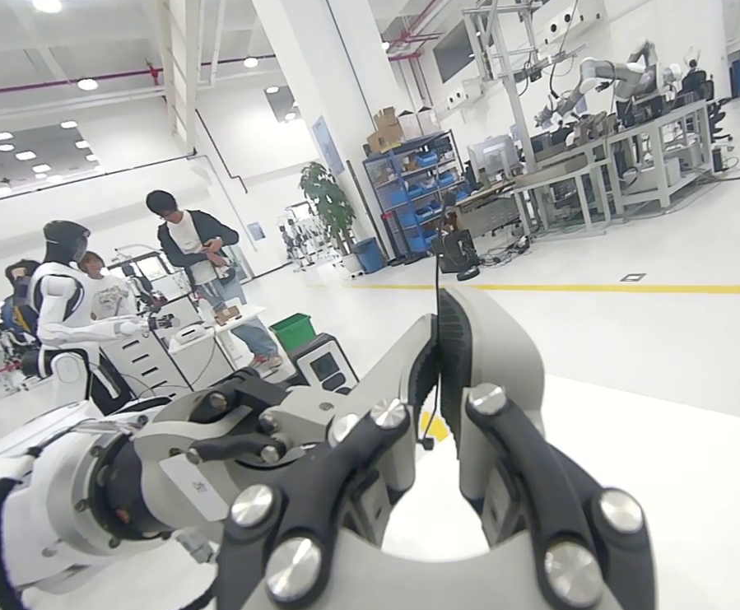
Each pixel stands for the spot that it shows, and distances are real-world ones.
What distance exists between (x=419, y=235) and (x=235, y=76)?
416.1 centimetres

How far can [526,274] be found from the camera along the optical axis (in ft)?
9.820

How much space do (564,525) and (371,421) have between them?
4.5 centimetres

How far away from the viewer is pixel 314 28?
13.368 ft

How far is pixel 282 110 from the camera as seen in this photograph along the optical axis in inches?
258.25

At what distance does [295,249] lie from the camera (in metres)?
6.432

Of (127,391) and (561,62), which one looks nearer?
(127,391)

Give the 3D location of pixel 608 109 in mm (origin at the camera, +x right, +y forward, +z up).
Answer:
(2377, 3290, 1951)

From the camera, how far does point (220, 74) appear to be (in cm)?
639.9

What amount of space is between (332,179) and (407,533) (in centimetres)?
533.8

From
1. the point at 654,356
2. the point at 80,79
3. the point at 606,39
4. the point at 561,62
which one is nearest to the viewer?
the point at 654,356

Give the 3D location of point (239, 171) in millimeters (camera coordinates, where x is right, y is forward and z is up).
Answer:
(-2051, 6567, 2184)

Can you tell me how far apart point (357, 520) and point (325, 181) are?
17.996ft

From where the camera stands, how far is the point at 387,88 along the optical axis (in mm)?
4414

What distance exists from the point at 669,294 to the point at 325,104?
12.676 feet

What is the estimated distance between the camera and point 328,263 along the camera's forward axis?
20.125 ft

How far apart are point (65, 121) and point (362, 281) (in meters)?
4.798

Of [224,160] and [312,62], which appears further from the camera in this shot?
[224,160]

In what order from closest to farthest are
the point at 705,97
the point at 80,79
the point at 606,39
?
the point at 705,97 < the point at 606,39 < the point at 80,79

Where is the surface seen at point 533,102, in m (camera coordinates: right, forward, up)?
(1.840, 3.838, 2.256)

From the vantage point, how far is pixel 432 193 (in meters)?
4.653

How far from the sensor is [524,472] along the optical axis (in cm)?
6.8
